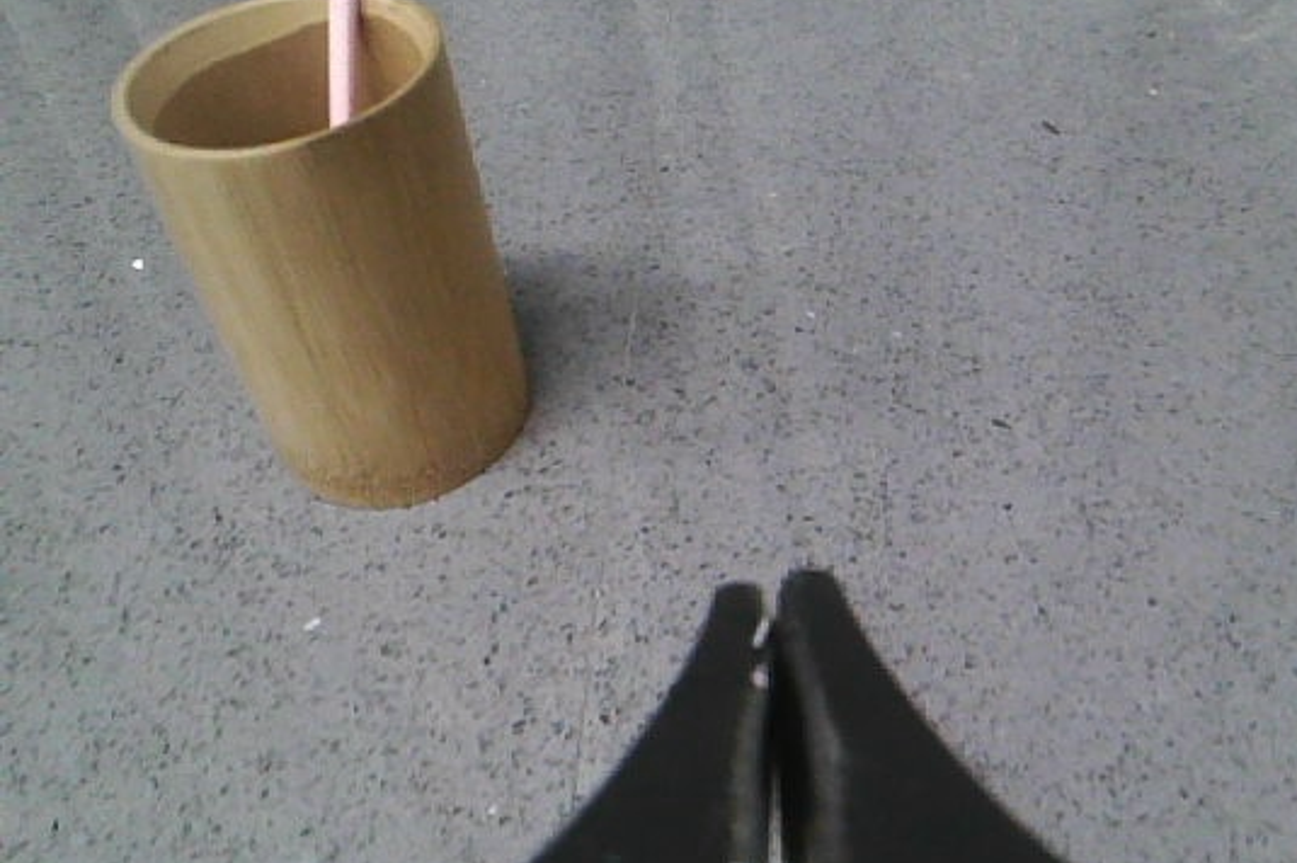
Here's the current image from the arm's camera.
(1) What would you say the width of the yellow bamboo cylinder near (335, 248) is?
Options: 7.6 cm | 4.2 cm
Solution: 7.6 cm
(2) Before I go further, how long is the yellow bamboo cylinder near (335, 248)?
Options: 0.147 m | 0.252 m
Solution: 0.147 m
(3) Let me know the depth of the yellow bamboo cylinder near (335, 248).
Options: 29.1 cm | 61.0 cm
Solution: 29.1 cm
